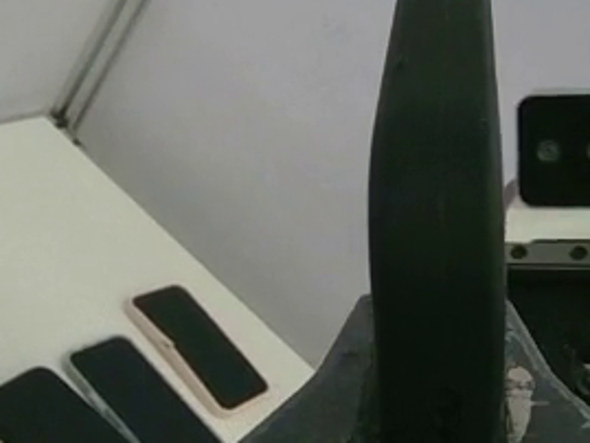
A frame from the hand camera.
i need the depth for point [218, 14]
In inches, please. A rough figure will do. About 41 inches.
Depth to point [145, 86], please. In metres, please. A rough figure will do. Somewhere near 1.11 metres.
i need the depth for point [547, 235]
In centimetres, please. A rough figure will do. It's roughly 32 centimetres from the lens.
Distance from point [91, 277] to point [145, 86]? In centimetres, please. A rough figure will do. Just about 26 centimetres.
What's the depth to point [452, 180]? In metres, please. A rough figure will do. That's 0.09 metres.
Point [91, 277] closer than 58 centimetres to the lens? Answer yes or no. No.
